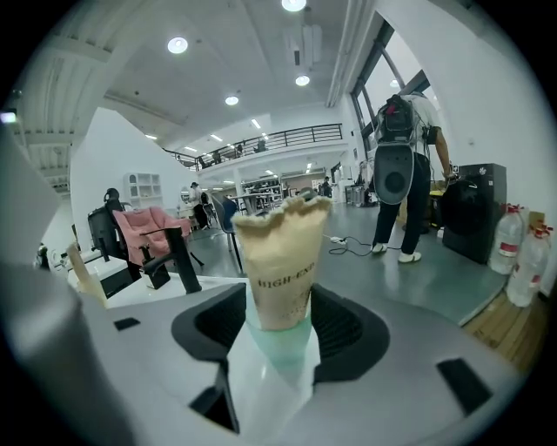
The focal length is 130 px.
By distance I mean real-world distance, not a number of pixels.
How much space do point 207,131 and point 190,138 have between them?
1264 millimetres

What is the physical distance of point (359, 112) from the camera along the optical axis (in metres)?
3.53

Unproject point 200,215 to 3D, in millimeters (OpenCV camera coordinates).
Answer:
(-2515, -167, 3881)

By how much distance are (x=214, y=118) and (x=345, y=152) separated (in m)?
6.44

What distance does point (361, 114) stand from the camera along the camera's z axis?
3.52 meters

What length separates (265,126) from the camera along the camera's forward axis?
5.67m

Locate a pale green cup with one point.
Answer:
(278, 349)

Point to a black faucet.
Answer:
(178,257)

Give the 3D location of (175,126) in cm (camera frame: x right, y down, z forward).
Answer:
(-549.9, -502.5, 500.7)

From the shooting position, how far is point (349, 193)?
4.60m

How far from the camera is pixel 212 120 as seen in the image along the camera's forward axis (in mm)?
5199

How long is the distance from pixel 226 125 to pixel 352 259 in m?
7.56

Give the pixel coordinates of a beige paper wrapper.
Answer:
(280, 262)

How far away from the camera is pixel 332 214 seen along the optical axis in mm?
3304

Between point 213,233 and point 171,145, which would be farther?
point 171,145

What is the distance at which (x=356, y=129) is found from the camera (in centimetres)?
380.0

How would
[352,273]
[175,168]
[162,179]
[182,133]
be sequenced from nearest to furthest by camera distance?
[352,273], [162,179], [175,168], [182,133]

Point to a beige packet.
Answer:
(83, 266)

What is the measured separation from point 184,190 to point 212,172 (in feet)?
8.24

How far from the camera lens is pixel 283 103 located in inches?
184.67

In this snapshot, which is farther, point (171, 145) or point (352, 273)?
point (171, 145)
